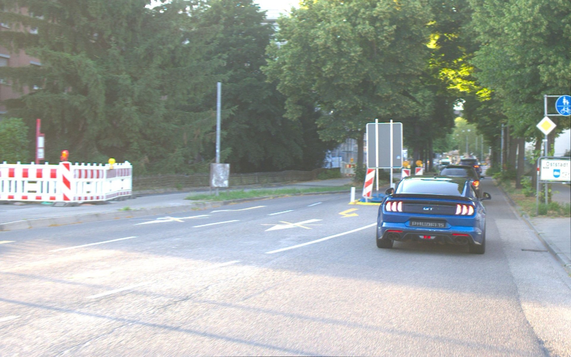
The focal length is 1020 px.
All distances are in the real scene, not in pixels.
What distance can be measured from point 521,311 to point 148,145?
32.5 m

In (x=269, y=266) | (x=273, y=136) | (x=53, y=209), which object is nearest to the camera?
(x=269, y=266)

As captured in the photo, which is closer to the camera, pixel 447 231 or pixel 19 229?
pixel 447 231

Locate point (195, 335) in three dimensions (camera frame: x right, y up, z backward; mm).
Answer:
(-764, -1390, -8880)

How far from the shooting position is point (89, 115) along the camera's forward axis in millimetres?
42031

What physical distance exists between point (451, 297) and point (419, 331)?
8.19 ft

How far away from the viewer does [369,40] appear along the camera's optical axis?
54480 mm

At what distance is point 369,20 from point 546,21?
78.8 ft

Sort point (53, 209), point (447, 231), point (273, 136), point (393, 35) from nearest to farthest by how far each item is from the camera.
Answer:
point (447, 231) < point (53, 209) < point (393, 35) < point (273, 136)

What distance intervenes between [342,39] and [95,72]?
15351 mm

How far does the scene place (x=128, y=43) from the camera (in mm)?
43275

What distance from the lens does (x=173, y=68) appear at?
46.7m

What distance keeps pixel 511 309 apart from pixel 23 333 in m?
5.31

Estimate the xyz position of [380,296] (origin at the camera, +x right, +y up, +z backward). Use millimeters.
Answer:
(1121, -1400, -11840)

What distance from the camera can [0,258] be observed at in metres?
14.8

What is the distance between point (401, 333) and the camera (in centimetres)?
936

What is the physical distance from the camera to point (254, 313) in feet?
33.5

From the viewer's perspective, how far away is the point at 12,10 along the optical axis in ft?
137

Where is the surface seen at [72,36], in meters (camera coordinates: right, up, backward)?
(-8.86, 5.77, -42.69)

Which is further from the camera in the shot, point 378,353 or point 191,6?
point 191,6

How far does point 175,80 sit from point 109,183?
14972mm

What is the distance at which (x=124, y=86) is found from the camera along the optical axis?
41658 millimetres
